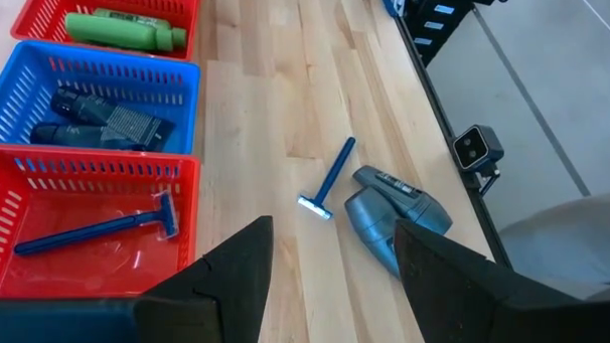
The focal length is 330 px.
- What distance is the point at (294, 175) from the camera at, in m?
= 0.357
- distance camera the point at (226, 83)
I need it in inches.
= 15.7
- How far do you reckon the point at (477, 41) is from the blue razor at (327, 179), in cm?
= 260.7
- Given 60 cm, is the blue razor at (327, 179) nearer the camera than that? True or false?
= true
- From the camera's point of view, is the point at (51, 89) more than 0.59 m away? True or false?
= false
